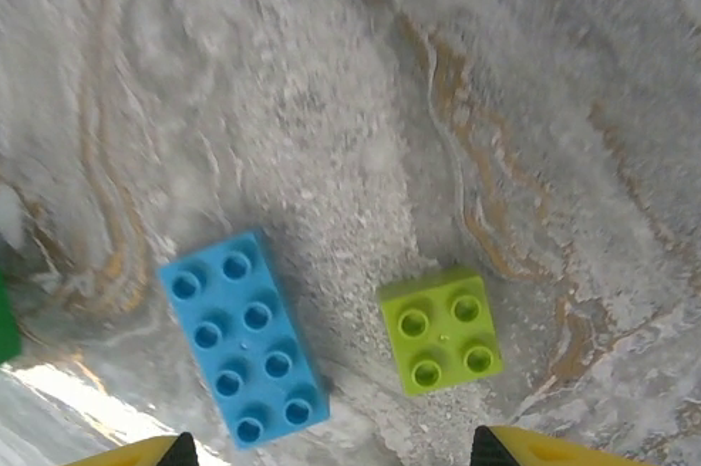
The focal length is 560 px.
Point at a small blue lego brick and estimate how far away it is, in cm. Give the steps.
Position in the image: (226, 296)
Edges: (207, 247), (284, 434)
Size in pixels = sqrt((284 - 207)^2 + (434 - 247)^2) = 202 px
Physical size: about 6.3 cm
Distance = focal length * physical size / size in pixels = 560 * 6.3 / 202 = 17.5 cm
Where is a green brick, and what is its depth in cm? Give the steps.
Position in the image: (437, 313)
Edges: (427, 277), (454, 383)
Size in pixels = sqrt((454 - 427)^2 + (383 - 277)^2) = 109 px
Physical size: about 3.3 cm
Distance = focal length * physical size / size in pixels = 560 * 3.3 / 109 = 17.0 cm
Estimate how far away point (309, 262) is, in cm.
18.5
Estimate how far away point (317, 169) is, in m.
0.181
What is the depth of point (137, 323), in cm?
18.8
